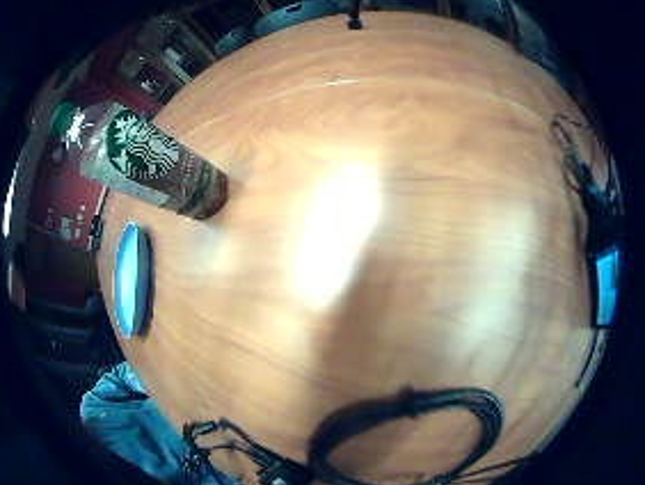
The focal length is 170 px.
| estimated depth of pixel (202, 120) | 8.4 inches |
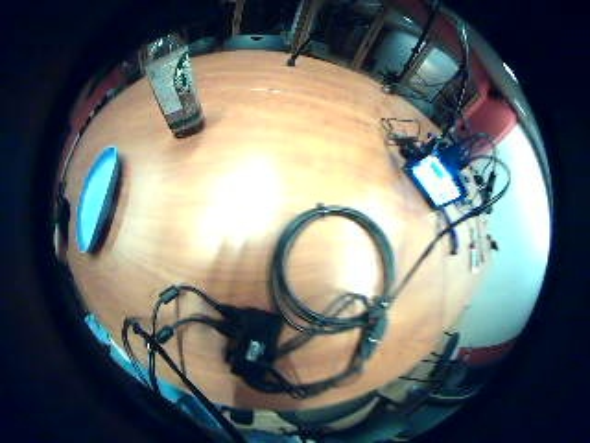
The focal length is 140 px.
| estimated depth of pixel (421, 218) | 9.3 inches |
